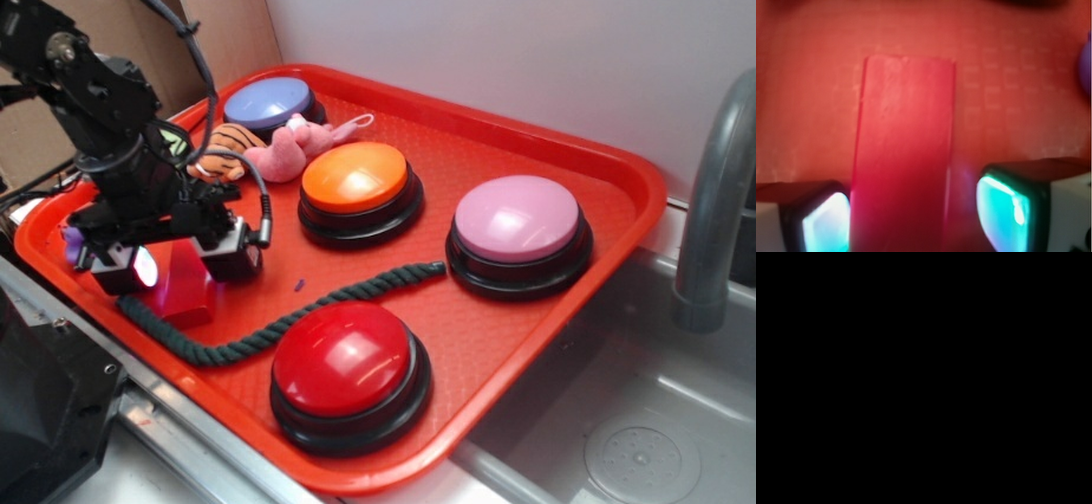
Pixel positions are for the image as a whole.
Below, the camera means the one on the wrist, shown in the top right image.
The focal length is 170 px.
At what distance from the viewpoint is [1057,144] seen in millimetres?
66

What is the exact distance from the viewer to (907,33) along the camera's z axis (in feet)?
0.230

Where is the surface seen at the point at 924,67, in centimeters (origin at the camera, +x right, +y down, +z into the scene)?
(0.3, -1.9, 5.2)

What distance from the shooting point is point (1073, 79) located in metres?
0.069

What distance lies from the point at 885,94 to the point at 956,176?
0.039m

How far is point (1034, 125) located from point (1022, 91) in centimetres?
1.4

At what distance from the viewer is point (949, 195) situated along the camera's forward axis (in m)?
0.064

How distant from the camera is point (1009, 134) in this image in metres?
0.066

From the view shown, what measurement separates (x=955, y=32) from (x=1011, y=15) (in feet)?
0.089

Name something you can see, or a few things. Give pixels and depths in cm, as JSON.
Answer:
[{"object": "little red block", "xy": [903, 157], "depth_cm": 5.0}]

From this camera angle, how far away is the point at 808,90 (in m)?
0.068

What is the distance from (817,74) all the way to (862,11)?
3.3cm

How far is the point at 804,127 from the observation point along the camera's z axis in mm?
67

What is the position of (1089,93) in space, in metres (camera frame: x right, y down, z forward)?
(0.073, -0.015, 0.065)

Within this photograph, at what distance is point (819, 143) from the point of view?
0.066 metres
